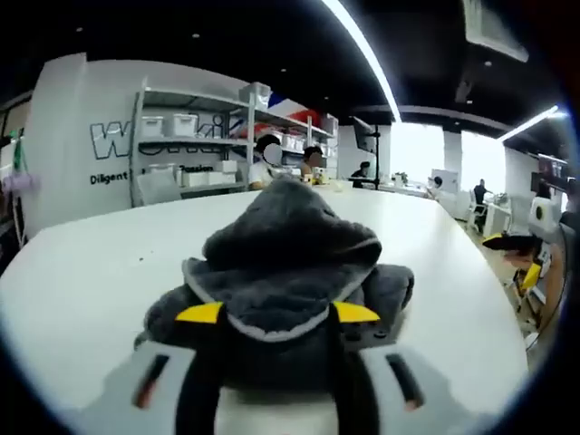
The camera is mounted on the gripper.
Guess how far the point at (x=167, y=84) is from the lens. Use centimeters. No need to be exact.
About 179 centimeters.
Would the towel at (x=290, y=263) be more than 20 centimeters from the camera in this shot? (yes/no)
No.
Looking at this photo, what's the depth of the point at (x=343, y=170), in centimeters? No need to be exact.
About 573 centimeters.
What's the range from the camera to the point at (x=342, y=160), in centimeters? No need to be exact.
About 573 centimeters.
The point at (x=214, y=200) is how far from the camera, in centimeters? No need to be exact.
About 86 centimeters.
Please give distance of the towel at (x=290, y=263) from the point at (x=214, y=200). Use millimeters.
About 787 millimeters.
